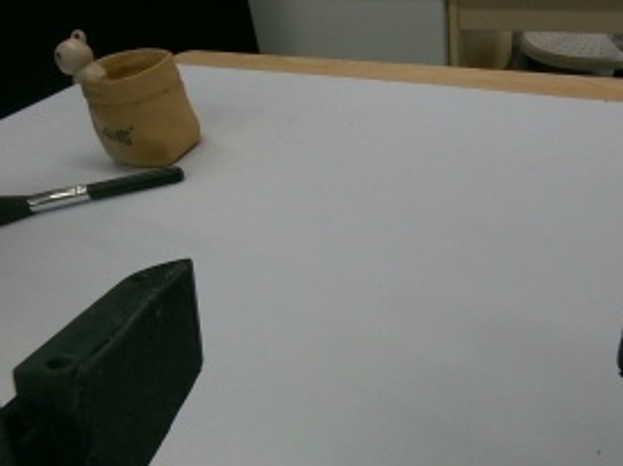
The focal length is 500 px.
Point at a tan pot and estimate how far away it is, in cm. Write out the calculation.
Position in the image: (144, 117)
Endpoints: (94, 127), (185, 92)
Span in the image = sqrt((185 - 94)^2 + (127 - 92)^2) = 97 px
Actual span ≈ 7.9 cm
Distance = focal length * actual span / span in the image = 500 * 7.9 / 97 = 40.7 cm
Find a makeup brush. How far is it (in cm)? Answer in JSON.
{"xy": [10, 207], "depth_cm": 37.2}
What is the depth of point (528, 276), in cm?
26.0
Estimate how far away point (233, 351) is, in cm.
24.8
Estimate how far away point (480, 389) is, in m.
0.21
